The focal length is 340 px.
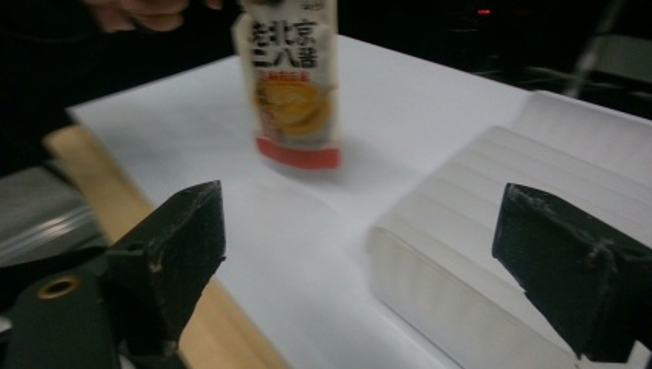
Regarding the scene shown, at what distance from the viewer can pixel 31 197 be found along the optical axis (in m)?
1.289

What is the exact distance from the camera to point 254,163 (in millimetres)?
384

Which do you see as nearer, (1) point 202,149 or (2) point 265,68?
(2) point 265,68

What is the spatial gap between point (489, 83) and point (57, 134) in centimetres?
64.4

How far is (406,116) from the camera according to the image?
0.452 m

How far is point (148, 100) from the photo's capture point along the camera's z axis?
50.8 cm

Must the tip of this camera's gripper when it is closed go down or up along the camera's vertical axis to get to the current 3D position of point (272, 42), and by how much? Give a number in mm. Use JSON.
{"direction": "up", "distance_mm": 121}

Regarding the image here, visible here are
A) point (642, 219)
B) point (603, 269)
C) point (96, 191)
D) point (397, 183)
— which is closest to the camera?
point (603, 269)

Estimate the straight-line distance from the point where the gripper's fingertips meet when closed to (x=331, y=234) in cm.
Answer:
19.4

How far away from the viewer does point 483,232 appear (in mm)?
258

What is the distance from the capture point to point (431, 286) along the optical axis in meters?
0.183

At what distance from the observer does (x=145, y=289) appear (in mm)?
61

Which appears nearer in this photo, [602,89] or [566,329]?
[566,329]

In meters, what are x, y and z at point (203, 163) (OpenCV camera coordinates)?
(-0.141, -0.024, 0.387)

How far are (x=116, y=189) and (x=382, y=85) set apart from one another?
1.287 feet

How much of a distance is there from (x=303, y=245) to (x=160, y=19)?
0.754 ft

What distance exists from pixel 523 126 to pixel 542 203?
287 millimetres

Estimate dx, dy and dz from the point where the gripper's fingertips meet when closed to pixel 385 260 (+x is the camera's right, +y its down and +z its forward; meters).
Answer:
(0.027, 0.040, 0.091)

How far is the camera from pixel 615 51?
4.463ft

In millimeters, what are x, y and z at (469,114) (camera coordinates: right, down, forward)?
(194, -94, 448)

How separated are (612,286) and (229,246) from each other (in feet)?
0.900

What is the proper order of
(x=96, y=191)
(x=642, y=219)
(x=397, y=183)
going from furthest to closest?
(x=96, y=191)
(x=397, y=183)
(x=642, y=219)

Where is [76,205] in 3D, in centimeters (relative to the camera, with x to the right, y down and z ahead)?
(-94.1, 8.0, 125.2)

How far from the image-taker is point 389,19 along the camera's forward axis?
5.147 ft

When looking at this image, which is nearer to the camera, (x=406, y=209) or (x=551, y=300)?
(x=551, y=300)

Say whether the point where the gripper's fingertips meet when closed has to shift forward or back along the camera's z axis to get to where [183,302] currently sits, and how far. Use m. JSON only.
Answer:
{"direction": "back", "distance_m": 0.041}

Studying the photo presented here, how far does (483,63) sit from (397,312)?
2110 millimetres
